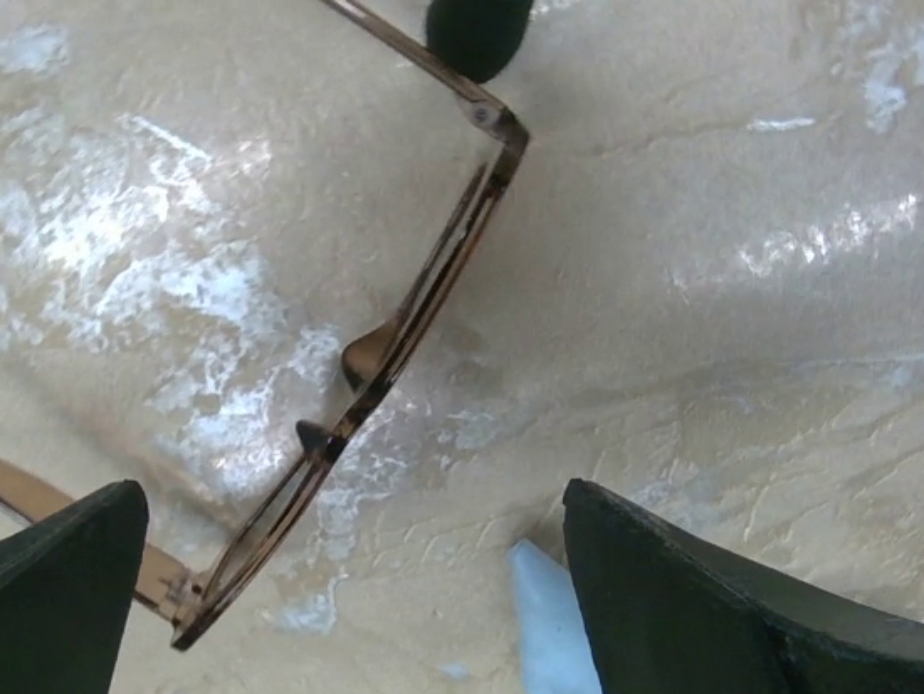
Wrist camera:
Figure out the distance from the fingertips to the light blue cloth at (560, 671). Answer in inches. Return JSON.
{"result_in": 2.8}
